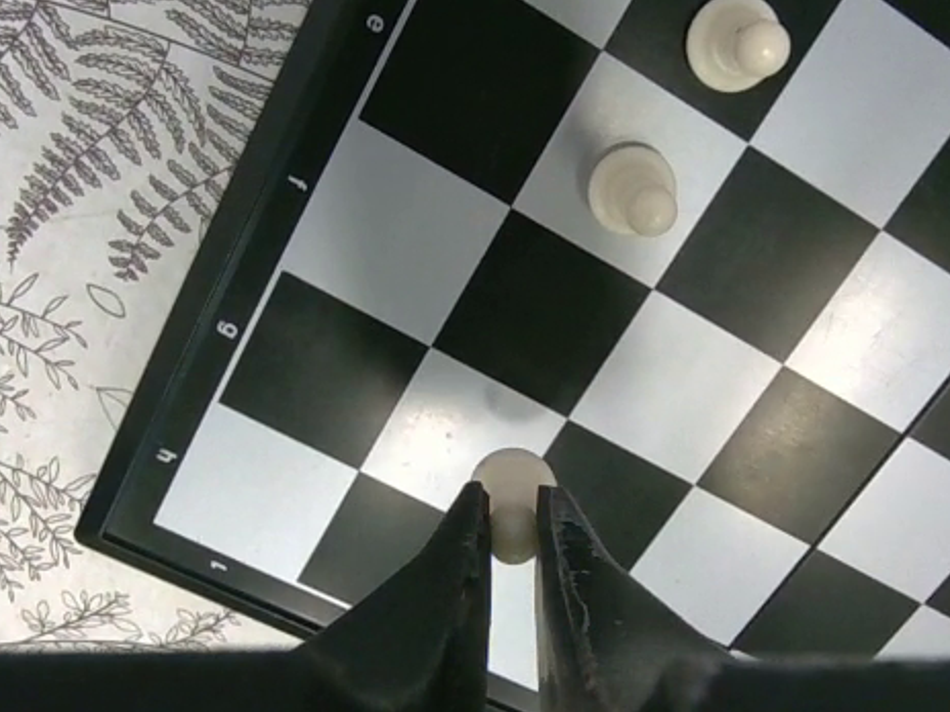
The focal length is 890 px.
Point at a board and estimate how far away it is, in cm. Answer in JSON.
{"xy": [879, 397], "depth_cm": 18.1}
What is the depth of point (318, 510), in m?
0.187
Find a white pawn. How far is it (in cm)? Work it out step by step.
Position in the image: (740, 39)
Endpoints: (693, 70), (774, 16)
Size in pixels = sqrt((774 - 693)**2 + (70 - 16)**2) = 97 px
Real size ~ 1.6 cm
Depth = focal length * real size / size in pixels = 890 * 1.6 / 97 = 14.7 cm
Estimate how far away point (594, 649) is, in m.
0.080
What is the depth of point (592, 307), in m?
0.172
